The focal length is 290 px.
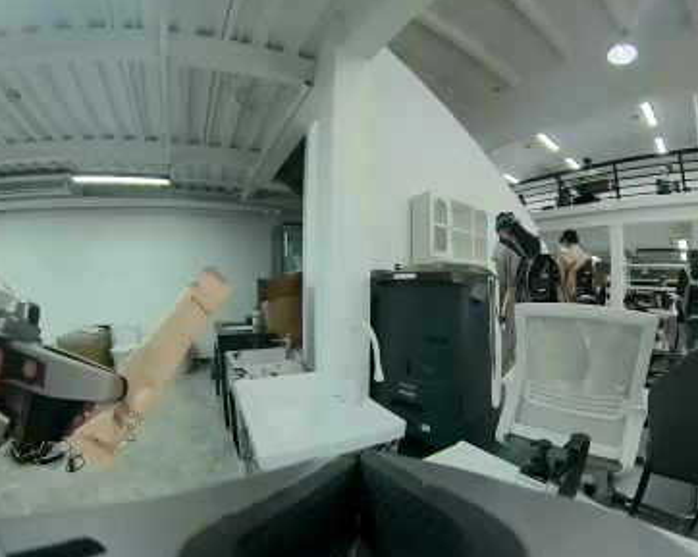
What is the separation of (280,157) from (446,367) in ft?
9.12

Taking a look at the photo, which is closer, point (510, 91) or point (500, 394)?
point (500, 394)

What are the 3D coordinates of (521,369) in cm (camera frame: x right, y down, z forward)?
(61.4, 31.2, 90.1)

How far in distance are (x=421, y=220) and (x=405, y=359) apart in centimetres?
178.4

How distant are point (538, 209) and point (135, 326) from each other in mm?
7761

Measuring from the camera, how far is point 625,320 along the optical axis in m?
0.61

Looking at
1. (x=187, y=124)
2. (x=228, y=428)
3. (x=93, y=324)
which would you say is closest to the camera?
(x=228, y=428)

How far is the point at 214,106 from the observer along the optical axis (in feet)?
7.84

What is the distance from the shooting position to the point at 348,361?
58.15 inches

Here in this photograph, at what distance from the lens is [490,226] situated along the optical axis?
327.8 cm

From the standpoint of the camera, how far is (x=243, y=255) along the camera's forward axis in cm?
466.5

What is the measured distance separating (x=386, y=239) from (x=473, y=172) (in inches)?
65.61

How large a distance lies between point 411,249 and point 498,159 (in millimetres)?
4713

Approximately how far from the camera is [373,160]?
1.58 m

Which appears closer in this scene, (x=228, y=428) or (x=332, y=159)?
(x=332, y=159)

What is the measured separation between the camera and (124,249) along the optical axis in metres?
3.86

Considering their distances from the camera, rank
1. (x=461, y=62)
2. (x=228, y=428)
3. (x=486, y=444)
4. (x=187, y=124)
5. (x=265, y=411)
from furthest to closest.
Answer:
(x=461, y=62) > (x=187, y=124) > (x=228, y=428) > (x=486, y=444) > (x=265, y=411)

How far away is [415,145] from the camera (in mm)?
2934

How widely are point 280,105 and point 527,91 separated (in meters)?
5.24

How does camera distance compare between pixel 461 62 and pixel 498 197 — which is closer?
pixel 498 197

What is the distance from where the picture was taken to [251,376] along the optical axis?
59.24 inches

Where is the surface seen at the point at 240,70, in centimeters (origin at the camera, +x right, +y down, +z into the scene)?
(-72.1, -139.1, 169.7)

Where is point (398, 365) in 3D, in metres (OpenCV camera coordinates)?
(0.251, 0.442, 1.424)
